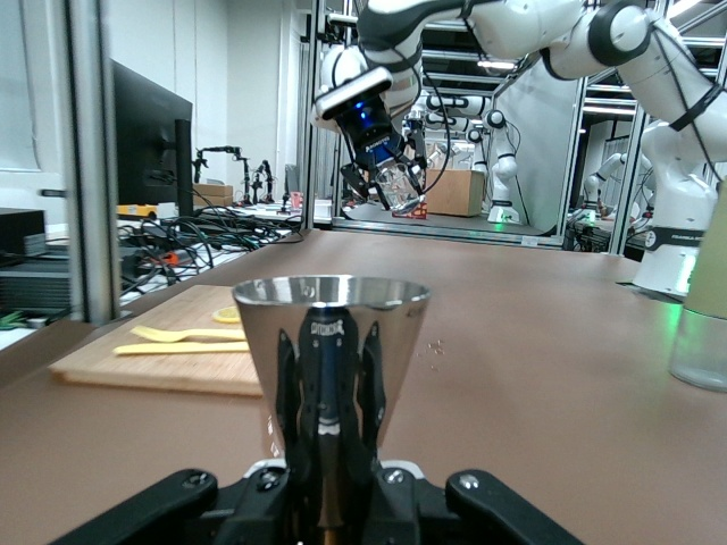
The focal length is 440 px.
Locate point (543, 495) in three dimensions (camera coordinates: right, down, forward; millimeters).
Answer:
(120, 149, 297)

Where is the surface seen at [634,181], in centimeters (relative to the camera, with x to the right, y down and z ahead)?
(93.9, -33.9, 153.5)

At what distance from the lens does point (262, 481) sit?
116mm

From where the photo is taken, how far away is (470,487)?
111 mm

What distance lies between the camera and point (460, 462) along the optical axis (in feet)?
1.074

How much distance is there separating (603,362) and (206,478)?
0.546 metres

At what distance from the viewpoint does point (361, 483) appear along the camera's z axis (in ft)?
0.359

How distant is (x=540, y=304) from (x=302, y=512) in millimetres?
781

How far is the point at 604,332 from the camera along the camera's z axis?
0.675m

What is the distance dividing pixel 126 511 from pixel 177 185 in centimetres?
123.2

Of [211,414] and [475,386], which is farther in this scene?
[475,386]

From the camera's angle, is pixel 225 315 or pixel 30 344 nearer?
pixel 30 344

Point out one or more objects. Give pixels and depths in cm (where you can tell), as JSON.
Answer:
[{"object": "beaker", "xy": [397, 183]}, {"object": "cup", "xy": [329, 353], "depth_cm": 10.1}]

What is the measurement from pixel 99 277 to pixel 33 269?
147mm

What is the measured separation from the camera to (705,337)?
1.589 ft

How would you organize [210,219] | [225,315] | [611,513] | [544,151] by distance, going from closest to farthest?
1. [611,513]
2. [225,315]
3. [210,219]
4. [544,151]

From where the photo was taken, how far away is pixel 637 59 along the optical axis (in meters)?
0.734

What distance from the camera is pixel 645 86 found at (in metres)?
0.768
